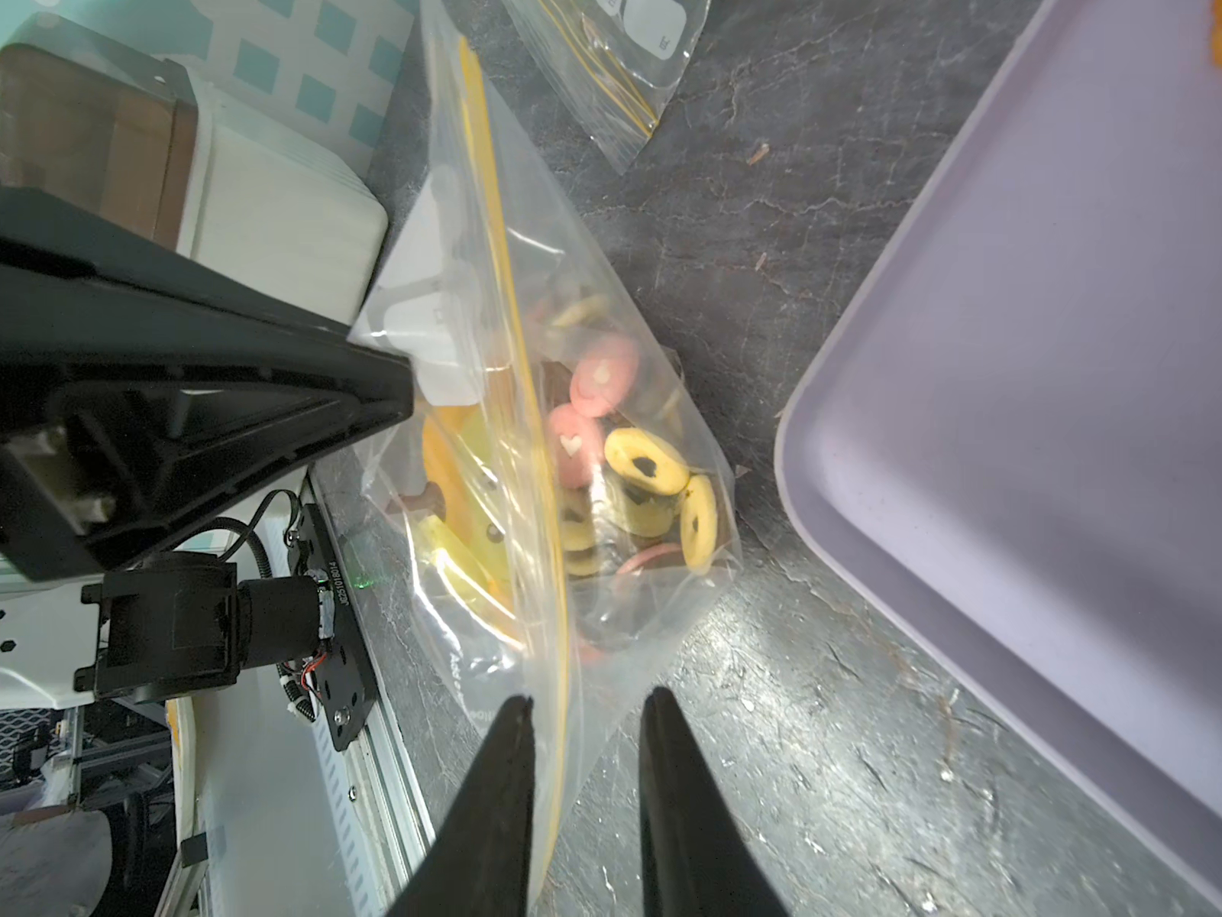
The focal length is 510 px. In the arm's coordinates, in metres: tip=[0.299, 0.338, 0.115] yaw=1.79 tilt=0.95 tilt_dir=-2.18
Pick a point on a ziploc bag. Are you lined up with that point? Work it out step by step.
Ziploc bag: at (609, 49)
Going straight down, the gripper lands at: (801, 654)
Offset right in the image ≈ -0.057 m
Offset up in the image ≈ 0.238 m
Image right, in the arm's axes = (cos(yaw), sin(yaw)) = (cos(1.79), sin(1.79)) = (-0.217, 0.976)
Image up, in the arm's axes = (-sin(yaw), cos(yaw)) = (-0.976, -0.217)
Move = offset right × image right + offset up × image up = -0.057 × (-0.217, 0.976) + 0.238 × (-0.976, -0.217) = (-0.220, -0.107) m
Goal = tip + move = (0.299, 0.338) + (-0.220, -0.107) = (0.079, 0.231) m
Length of the move = √((-0.220)² + (-0.107)²) = 0.245 m
Lined up (within 0.02 m)? 0.245 ≥ 0.02, so no
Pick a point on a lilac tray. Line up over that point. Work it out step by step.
Lilac tray: at (1052, 437)
Going straight down, the gripper lands at: (801, 654)
Offset right in the image ≈ 0.069 m
Offset up in the image ≈ 0.057 m
Image right, in the arm's axes = (cos(yaw), sin(yaw)) = (cos(1.79), sin(1.79)) = (-0.217, 0.976)
Image up, in the arm's axes = (-sin(yaw), cos(yaw)) = (-0.976, -0.217)
Move = offset right × image right + offset up × image up = 0.069 × (-0.217, 0.976) + 0.057 × (-0.976, -0.217) = (-0.071, 0.055) m
Goal = tip + move = (0.299, 0.338) + (-0.071, 0.055) = (0.228, 0.393) m
Length of the move = √((-0.071)² + 0.055²) = 0.090 m
Lined up already (within 0.02 m)? 0.090 ≥ 0.02, so no
